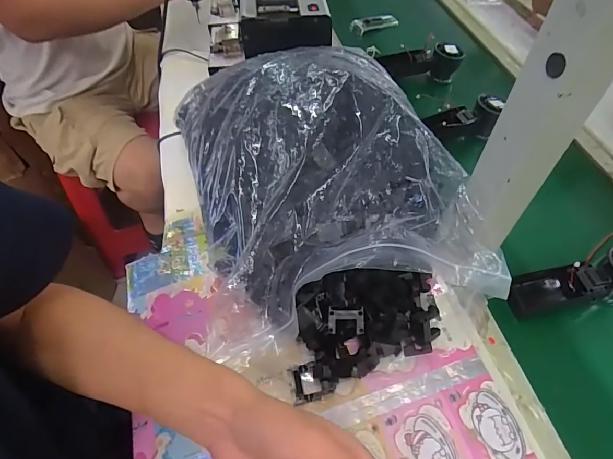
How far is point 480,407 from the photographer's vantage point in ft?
1.160

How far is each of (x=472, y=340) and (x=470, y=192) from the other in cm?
16.3

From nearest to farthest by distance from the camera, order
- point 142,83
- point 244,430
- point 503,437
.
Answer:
point 244,430, point 503,437, point 142,83

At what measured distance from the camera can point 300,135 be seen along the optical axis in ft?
1.228

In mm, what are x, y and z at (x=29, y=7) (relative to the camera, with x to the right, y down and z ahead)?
(-461, -372, 674)

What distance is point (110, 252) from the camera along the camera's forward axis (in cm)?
119.3

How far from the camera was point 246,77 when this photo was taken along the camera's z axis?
0.451 m

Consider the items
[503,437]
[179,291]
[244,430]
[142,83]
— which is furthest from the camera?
[142,83]

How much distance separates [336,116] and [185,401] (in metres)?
0.280

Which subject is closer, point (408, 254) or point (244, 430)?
point (244, 430)

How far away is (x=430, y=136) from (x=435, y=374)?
0.233 m

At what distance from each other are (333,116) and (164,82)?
55.6 centimetres

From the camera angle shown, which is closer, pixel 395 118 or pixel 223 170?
pixel 395 118

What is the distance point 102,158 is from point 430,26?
0.765 meters

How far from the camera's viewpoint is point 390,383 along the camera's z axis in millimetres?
373

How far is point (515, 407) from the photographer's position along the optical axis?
35.4 cm

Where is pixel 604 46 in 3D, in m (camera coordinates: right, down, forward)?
(0.174, -0.107, 0.212)

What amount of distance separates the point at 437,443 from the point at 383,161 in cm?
26.0

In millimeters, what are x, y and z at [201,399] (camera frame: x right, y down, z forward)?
(-73, 119, 273)

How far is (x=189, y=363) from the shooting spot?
0.293m

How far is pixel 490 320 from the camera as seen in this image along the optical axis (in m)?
0.418

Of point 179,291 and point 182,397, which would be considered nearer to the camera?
point 182,397

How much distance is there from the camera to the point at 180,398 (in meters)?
0.279
